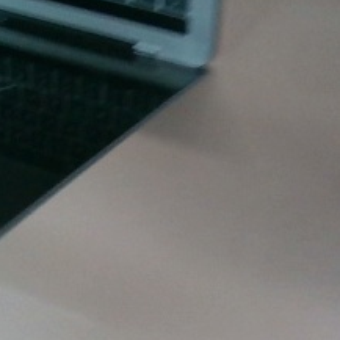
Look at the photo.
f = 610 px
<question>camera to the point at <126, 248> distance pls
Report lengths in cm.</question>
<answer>~47.3 centimeters.</answer>
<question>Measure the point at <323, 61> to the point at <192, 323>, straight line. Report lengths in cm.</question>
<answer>~24.5 centimeters.</answer>
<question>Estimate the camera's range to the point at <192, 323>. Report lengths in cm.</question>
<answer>~48.1 centimeters.</answer>
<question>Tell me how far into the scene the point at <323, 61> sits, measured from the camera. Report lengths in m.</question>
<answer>~0.331 meters.</answer>
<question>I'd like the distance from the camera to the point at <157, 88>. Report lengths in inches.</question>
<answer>~13.1 inches.</answer>
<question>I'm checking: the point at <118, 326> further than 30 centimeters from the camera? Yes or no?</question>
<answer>Yes.</answer>
